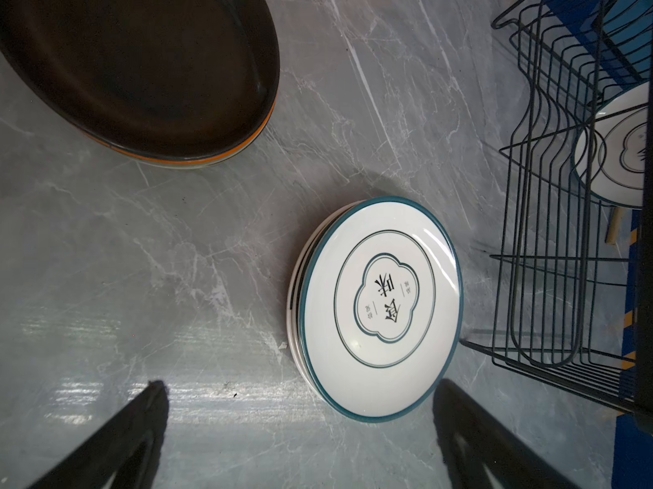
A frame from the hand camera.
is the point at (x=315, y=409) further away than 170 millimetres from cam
Yes
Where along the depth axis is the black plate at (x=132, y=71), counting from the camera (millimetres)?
Around 151 millimetres.
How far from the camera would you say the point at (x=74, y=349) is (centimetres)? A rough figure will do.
About 16 centimetres.
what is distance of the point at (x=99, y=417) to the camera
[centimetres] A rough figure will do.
Looks like 17 centimetres.
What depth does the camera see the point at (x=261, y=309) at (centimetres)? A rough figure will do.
It's roughly 23 centimetres from the lens.
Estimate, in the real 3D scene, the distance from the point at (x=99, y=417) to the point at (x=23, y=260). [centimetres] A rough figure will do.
About 10 centimetres, straight-line.
